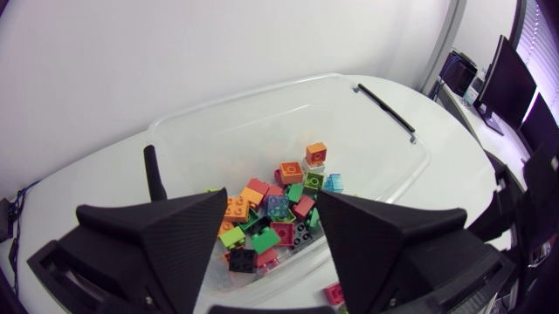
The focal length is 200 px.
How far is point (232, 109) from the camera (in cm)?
22.2
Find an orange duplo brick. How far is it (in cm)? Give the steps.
Pixel: (238, 203)
Edges: (235, 222), (238, 197)
Size in the image = sqrt((238 - 235)**2 + (222 - 197)**2) = 25 px
True size ~ 3.5 cm
Distance = focal length * true size / size in the image = 200 * 3.5 / 25 = 28.0 cm
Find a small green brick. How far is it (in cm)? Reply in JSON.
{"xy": [293, 193], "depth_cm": 29.9}
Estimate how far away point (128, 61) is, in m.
0.293
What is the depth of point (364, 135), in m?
0.279
